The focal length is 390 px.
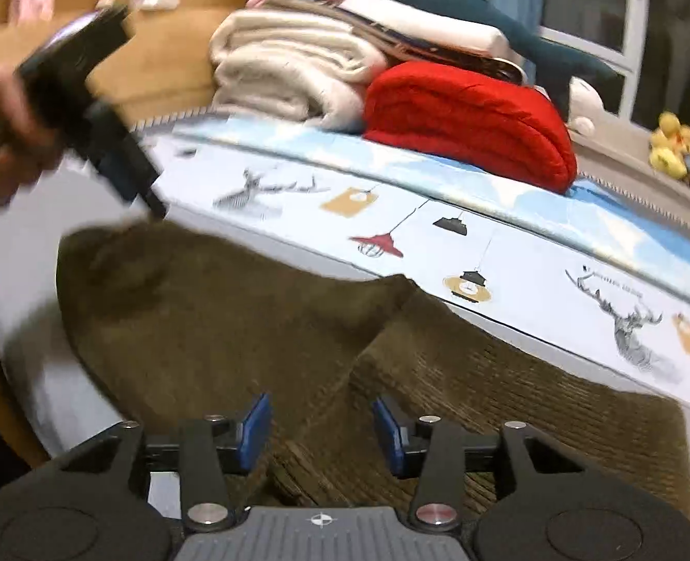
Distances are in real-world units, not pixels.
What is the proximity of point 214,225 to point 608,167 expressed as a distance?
53.31 inches

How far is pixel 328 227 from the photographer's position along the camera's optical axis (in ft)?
1.85

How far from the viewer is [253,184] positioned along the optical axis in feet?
2.24

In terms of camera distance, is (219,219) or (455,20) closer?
(219,219)

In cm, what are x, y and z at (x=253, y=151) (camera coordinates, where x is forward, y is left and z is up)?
(87.0, 21.3, 31.1)

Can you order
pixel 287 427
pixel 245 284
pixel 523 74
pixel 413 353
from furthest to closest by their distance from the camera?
1. pixel 523 74
2. pixel 245 284
3. pixel 413 353
4. pixel 287 427

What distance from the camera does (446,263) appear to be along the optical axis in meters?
0.51

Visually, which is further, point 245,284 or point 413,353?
point 245,284

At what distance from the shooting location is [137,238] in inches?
15.19

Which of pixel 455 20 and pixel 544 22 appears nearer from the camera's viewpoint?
pixel 455 20

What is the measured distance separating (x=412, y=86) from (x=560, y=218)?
19.06 inches

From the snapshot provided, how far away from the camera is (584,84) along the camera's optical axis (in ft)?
3.77

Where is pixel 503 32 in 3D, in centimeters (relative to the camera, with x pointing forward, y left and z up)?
(89.1, -47.2, 73.1)

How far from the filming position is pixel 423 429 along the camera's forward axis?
90 millimetres

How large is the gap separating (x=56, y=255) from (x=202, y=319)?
0.971 feet

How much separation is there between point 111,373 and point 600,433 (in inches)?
16.63

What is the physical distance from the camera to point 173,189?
64.1cm

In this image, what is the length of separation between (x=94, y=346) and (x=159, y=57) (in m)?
1.13

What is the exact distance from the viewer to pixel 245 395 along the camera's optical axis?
27.8cm

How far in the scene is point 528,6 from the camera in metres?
1.45

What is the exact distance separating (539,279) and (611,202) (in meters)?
0.69

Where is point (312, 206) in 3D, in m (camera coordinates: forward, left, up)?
(0.619, 0.052, 0.121)

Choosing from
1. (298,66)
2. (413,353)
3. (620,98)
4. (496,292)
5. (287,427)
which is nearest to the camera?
(287,427)
